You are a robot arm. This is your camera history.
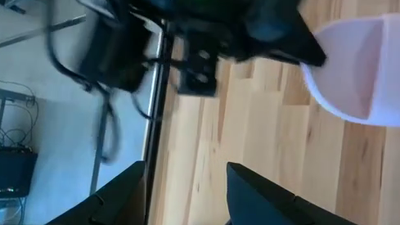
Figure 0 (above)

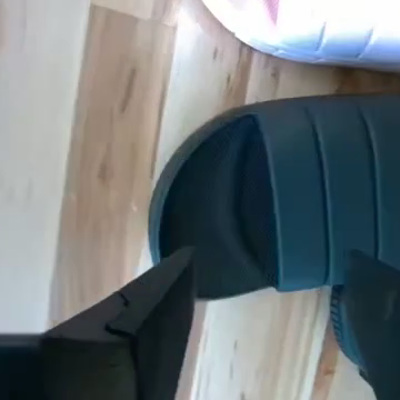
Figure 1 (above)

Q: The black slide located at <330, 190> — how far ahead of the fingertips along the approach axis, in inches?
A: about 2.7 inches
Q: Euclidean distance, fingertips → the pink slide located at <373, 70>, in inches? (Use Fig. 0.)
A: about 8.0 inches
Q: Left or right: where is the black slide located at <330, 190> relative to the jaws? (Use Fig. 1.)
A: right
